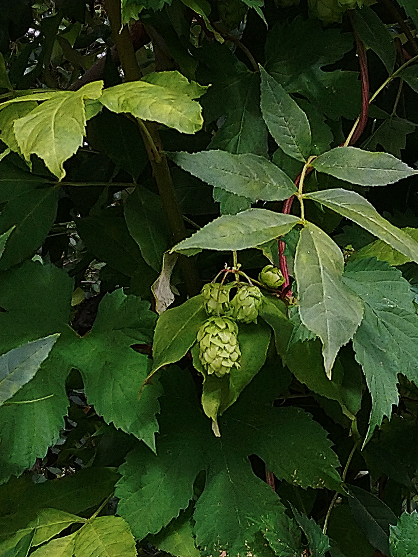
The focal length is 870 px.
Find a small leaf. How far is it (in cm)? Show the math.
Position in the image: (324, 293)
Endpoints: (308, 223), (330, 376)
Apparent size = √((330 - 308)² + (376 - 223)²) = 155 px
True size ≈ 8.5 cm
Distance from the camera = focal length · true size / apparent size = 870 · 8.5 / 155 = 47.7 cm
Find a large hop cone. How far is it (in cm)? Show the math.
Position in the image: (218, 346)
Endpoints: (217, 317), (220, 376)
Apparent size = √((220 - 217)² + (376 - 317)²) = 59 px
True size ≈ 3.7 cm
Distance from the camera = focal length · true size / apparent size = 870 · 3.7 / 59 = 54.6 cm
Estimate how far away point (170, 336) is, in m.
0.56
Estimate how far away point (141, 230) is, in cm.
64.8
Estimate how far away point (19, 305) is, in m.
0.63
